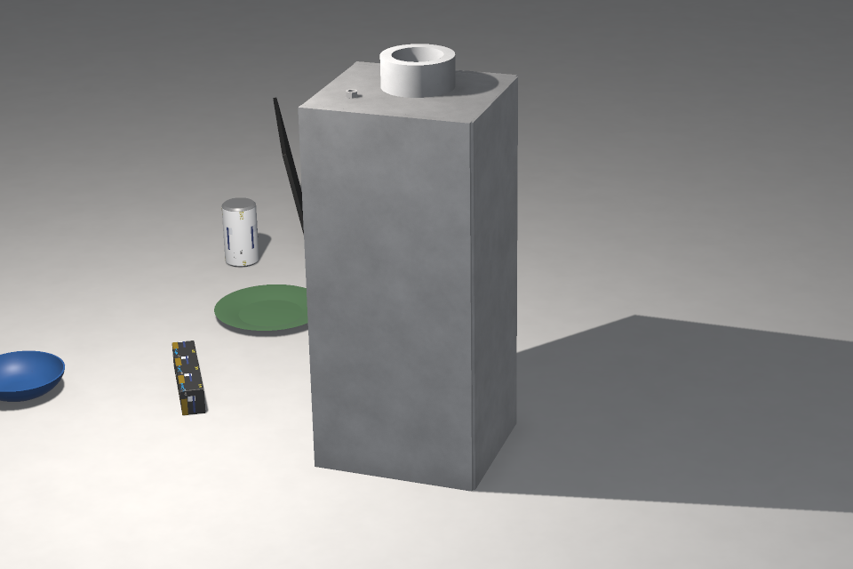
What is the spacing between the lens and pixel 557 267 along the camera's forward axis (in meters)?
3.49

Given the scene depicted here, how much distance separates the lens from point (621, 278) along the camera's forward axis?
343.6 centimetres

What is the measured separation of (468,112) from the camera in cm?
252.9

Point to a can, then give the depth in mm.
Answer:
[240, 232], 3482 mm

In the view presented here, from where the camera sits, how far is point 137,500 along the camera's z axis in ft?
8.88

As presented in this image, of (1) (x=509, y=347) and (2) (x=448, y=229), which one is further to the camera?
(1) (x=509, y=347)

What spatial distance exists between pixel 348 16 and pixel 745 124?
54.93 inches

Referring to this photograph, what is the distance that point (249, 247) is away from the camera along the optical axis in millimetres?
3501

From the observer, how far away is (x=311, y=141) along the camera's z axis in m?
2.58

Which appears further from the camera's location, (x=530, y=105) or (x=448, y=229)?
(x=530, y=105)

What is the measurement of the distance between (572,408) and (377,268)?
0.51m

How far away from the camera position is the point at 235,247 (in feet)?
11.47

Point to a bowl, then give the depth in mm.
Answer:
(28,374), 3083 mm

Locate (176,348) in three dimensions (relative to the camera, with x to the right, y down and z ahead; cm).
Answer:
(-42.5, 10.8, 308.4)

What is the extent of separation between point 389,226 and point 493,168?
0.17 metres

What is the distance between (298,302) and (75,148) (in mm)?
1064

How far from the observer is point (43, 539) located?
102.82 inches

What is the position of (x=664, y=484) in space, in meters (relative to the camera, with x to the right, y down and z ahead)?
(0.357, 0.300, 2.728)
